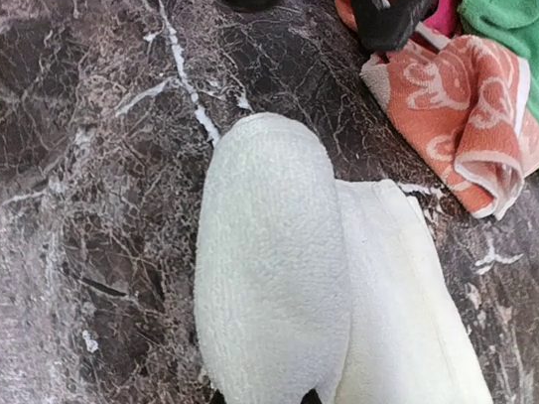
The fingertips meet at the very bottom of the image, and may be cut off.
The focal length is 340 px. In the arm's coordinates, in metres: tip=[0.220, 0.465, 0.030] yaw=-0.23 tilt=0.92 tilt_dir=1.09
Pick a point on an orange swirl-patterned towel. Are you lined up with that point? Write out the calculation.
Orange swirl-patterned towel: pixel (461, 101)
Where the gripper would land if lowered vertically: (263, 402)
Error right in the image ~ 0.127 m
Error up in the image ~ 0.157 m
Image right, in the arm's axes = (cos(yaw), sin(yaw)) = (cos(-0.23), sin(-0.23)) = (0.974, -0.228)
Image up, in the arm's axes = (-sin(yaw), cos(yaw)) = (0.228, 0.974)
Move = error right * image right + error up * image up = 0.127 * (0.974, -0.228) + 0.157 * (0.228, 0.974) = (0.159, 0.124) m
New position = tip + move = (0.220, 0.465) + (0.159, 0.124) = (0.379, 0.589) m
Length of the move = sqrt(0.159**2 + 0.124**2) = 0.202 m
Lined up (within 0.02 m)? 0.202 >= 0.02, so no
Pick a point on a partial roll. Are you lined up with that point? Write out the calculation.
Partial roll: pixel (267, 279)
Where the gripper would land if lowered vertically: (263, 402)
Error right in the image ~ -0.006 m
Error up in the image ~ 0.031 m
Image right, in the arm's axes = (cos(yaw), sin(yaw)) = (cos(-0.23), sin(-0.23)) = (0.974, -0.228)
Image up, in the arm's axes = (-sin(yaw), cos(yaw)) = (0.228, 0.974)
Move = error right * image right + error up * image up = -0.006 * (0.974, -0.228) + 0.031 * (0.228, 0.974) = (0.001, 0.032) m
New position = tip + move = (0.220, 0.465) + (0.001, 0.032) = (0.221, 0.497) m
Length of the move = sqrt(0.001**2 + 0.032**2) = 0.032 m
Lined up (within 0.02 m)? 0.032 >= 0.02, so no
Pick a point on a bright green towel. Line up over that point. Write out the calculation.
Bright green towel: pixel (510, 32)
Where the gripper would land if lowered vertically: (263, 402)
Error right in the image ~ 0.218 m
Error up in the image ~ 0.259 m
Image right, in the arm's axes = (cos(yaw), sin(yaw)) = (cos(-0.23), sin(-0.23)) = (0.974, -0.228)
Image up, in the arm's axes = (-sin(yaw), cos(yaw)) = (0.228, 0.974)
Move = error right * image right + error up * image up = 0.218 * (0.974, -0.228) + 0.259 * (0.228, 0.974) = (0.271, 0.203) m
New position = tip + move = (0.220, 0.465) + (0.271, 0.203) = (0.491, 0.668) m
Length of the move = sqrt(0.271**2 + 0.203**2) = 0.339 m
Lined up to begin with (within 0.02 m)? 0.339 >= 0.02, so no
